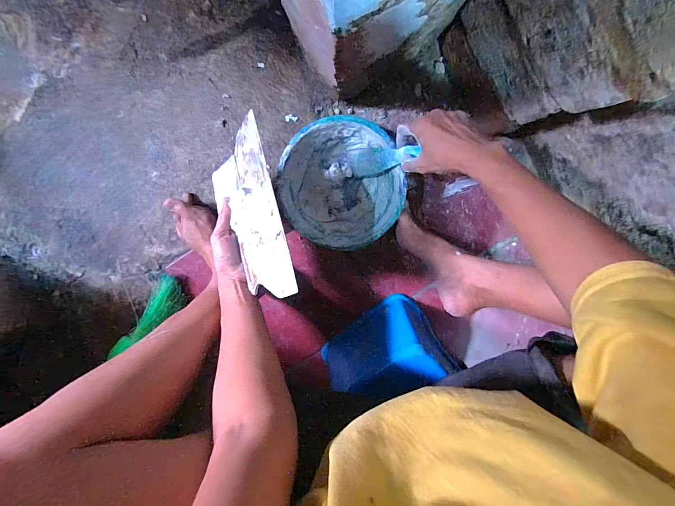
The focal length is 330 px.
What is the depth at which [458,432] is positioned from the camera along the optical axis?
26.2 cm

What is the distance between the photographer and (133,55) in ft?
1.836

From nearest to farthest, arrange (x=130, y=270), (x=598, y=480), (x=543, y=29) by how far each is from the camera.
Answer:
1. (x=598, y=480)
2. (x=543, y=29)
3. (x=130, y=270)

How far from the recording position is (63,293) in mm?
603

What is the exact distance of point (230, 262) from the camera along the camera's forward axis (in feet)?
1.525

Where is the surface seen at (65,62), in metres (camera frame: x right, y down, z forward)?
(-0.471, -0.330, 0.564)

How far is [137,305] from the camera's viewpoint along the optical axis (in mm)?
621

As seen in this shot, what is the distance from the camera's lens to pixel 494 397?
28.6 cm

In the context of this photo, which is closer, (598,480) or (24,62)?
(598,480)

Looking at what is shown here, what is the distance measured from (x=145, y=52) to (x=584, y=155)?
27.81 inches

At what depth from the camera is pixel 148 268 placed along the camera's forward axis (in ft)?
1.991

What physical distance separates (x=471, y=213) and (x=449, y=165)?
215 millimetres

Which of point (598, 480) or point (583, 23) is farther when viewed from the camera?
point (583, 23)

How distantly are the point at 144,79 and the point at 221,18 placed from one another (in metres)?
0.170

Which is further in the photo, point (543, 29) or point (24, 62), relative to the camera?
point (24, 62)

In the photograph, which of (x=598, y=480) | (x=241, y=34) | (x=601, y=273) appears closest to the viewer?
(x=598, y=480)

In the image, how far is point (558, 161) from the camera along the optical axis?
1.639 ft

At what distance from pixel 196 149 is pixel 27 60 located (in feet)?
1.090

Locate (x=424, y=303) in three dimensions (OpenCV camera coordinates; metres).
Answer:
(0.171, 0.100, 0.641)

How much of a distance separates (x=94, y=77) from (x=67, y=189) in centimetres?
20.4

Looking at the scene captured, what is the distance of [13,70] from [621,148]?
3.078ft

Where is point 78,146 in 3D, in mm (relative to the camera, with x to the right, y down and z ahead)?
(-462, -191, 581)

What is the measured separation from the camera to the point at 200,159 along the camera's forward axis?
56.7 centimetres
